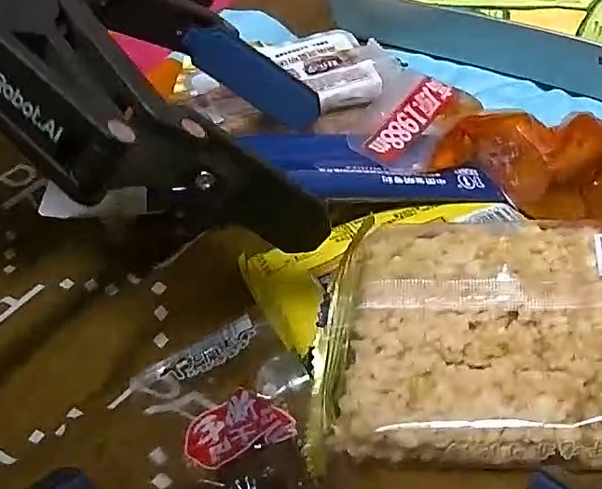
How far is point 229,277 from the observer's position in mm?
241

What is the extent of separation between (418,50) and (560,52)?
92 mm

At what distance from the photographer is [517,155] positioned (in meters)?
0.240

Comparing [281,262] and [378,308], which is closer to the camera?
[378,308]

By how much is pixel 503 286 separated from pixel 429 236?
0.097 feet

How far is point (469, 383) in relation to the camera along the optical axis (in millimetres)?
176

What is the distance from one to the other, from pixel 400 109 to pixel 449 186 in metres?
0.042

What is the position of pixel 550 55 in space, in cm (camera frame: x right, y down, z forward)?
(12.1, -9.4, 31.7)

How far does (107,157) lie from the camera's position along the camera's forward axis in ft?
0.461

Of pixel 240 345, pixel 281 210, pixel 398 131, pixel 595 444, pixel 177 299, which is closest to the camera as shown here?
pixel 595 444

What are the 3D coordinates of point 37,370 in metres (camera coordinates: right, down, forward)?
(-0.089, 0.041, 0.221)

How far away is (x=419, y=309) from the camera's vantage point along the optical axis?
0.194 metres

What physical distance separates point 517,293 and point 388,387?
46 mm

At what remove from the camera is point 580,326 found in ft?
0.585

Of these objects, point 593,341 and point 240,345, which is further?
point 240,345

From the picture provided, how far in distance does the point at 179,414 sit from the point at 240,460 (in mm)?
30

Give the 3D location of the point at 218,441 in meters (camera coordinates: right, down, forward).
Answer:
(-0.022, 0.052, 0.180)

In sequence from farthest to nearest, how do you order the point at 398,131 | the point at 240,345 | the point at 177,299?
1. the point at 398,131
2. the point at 177,299
3. the point at 240,345

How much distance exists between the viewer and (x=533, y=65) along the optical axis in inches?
13.00

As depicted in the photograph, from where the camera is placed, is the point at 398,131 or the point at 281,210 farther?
the point at 398,131

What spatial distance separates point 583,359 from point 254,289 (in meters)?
0.110

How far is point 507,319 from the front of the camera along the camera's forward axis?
0.188 metres

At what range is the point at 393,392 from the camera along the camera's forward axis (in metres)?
0.179
